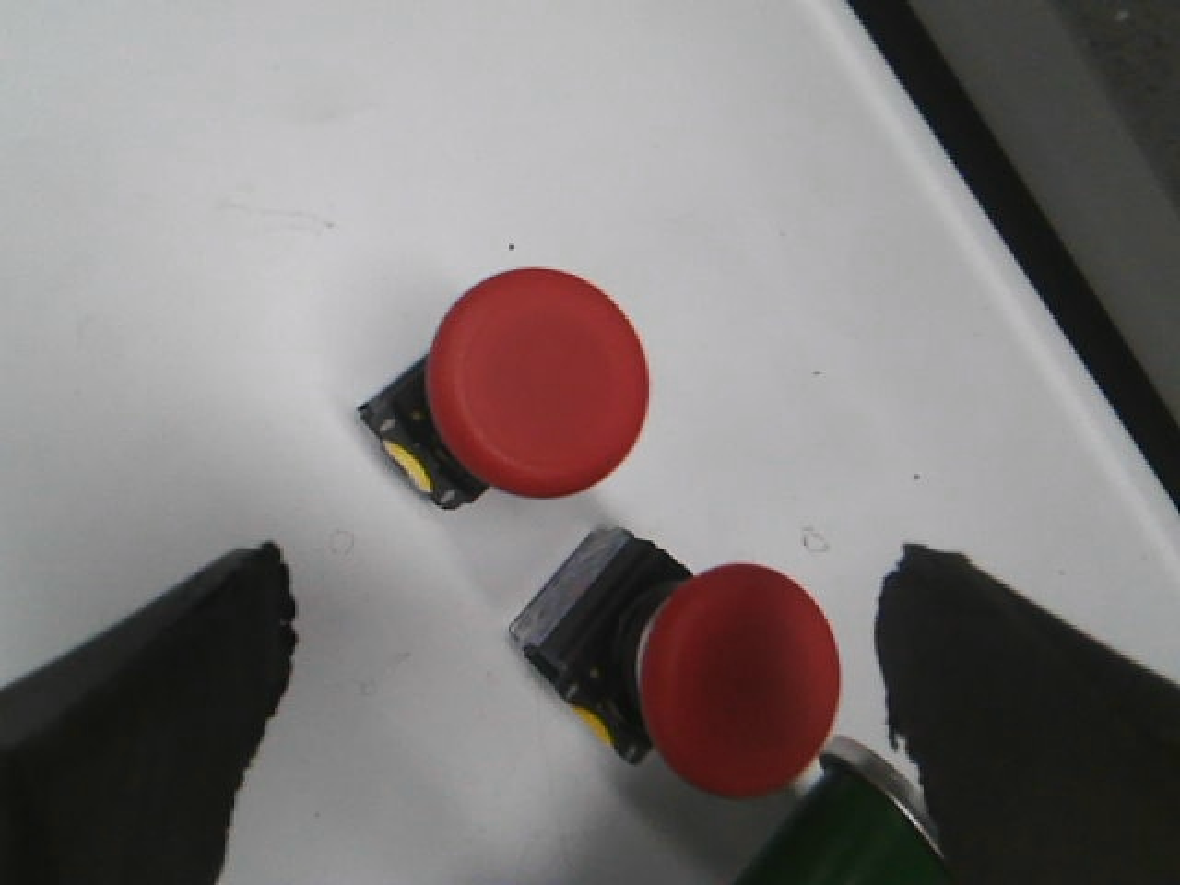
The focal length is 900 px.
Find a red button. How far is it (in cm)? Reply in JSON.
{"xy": [535, 367], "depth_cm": 14.9}
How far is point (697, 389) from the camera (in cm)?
24.4
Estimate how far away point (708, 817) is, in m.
0.233
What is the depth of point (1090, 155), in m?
0.262
